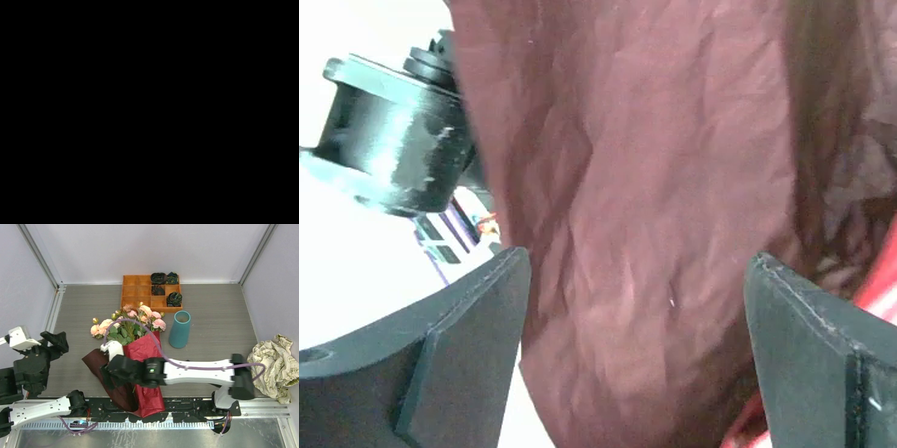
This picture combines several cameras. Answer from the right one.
The lateral move that lines the hand up with the paper at column 645, row 144 is 0.004 m to the right.
For the fingertips to be even with the paper at column 645, row 144, the arm must advance 0.129 m.
